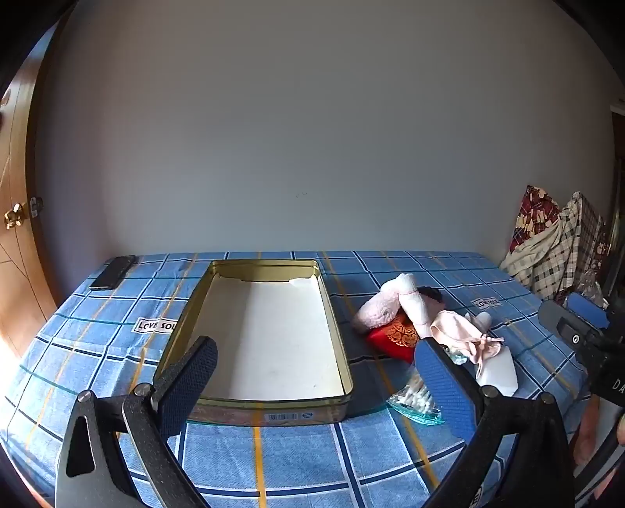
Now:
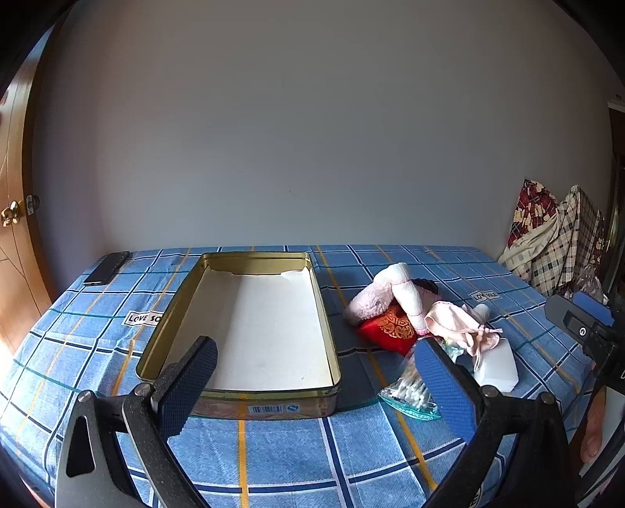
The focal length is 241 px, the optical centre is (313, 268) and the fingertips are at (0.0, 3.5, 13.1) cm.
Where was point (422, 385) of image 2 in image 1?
[428, 393]
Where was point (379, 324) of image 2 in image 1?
[387, 333]
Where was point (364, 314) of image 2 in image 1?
[372, 323]
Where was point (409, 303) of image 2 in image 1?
[415, 313]
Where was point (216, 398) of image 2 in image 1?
[233, 407]
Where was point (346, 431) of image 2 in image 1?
[356, 436]
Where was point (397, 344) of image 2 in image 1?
[404, 352]
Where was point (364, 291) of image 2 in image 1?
[372, 300]
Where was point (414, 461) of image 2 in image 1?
[420, 463]
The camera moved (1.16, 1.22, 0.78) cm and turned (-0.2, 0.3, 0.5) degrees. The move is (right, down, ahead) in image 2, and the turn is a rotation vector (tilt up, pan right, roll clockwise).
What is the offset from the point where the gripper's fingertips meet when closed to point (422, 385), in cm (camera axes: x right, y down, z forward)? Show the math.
Same point in image 1: (428, 393)
Lens distortion: too large to triangulate
Estimated depth ≈ 18.7 cm
Right of the camera ≈ 10.1 cm
Down from the camera ≈ 10.9 cm
From the fingertips = (right, down, depth) - fingertips = (10.1, 10.9, 18.7) - (0.0, 3.5, 13.1) = (10.1, 7.4, 5.6) cm
Is that point where the fingertips would close? no
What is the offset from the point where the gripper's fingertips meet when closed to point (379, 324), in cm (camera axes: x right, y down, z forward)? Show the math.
Same point in image 1: (387, 333)
Lens distortion: small
Corrected for the turn = (387, 333) rotated by (0.2, -0.3, -0.5) degrees = (386, 331)
Disparity in x = 386 - 379 = 7 px, too small to triangulate
Estimated depth ≈ 27.8 cm
Right of the camera ≈ 8.0 cm
Down from the camera ≈ 6.9 cm
From the fingertips = (right, down, depth) - fingertips = (8.0, 6.9, 27.8) - (0.0, 3.5, 13.1) = (8.0, 3.4, 14.7) cm
Is that point where the fingertips would close? no
